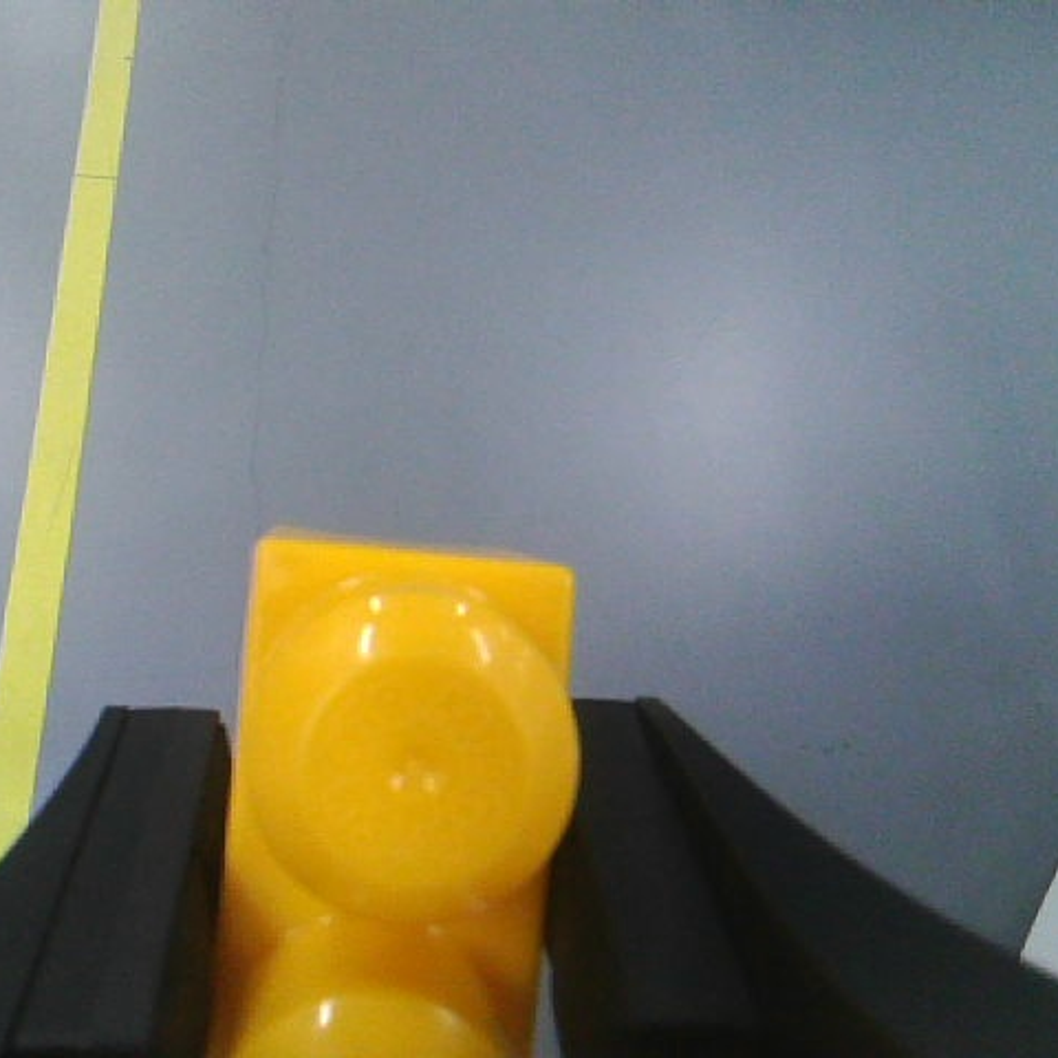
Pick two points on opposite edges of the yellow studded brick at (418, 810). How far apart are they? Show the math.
Real size: about 3.2 cm
Endpoints: (232, 793), (568, 825)
Size in the image = sqrt((568 - 232)^2 + (825 - 793)^2) = 338 px
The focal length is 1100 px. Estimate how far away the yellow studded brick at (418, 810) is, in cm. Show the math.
Distance = focal length * real size / size in the image = 1100 * 3.2 / 338 = 10.4 cm
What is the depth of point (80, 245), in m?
1.268
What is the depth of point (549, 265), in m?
1.336
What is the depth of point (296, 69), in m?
1.377
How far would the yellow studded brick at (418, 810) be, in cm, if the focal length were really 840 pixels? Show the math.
Distance = focal length * real size / size in the image = 840 * 3.2 / 338 = 8.0 cm
